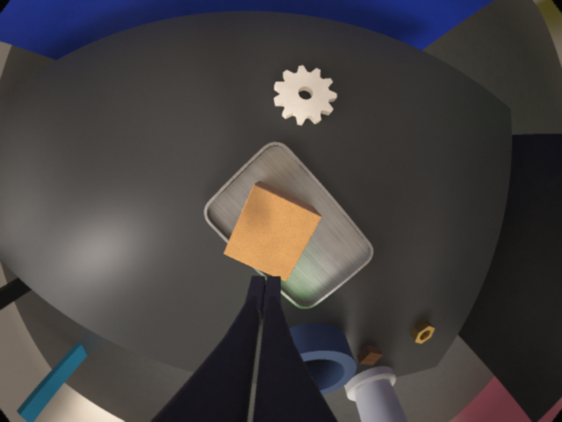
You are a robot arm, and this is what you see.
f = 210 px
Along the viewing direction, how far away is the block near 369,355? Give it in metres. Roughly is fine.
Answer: 0.23 metres.
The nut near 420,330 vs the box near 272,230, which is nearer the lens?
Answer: The box.
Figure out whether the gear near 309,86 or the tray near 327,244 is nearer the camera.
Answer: The gear.
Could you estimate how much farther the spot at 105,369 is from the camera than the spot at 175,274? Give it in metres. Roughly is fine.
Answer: 1.11 metres.
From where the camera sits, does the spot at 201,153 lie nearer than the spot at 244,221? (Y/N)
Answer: N.
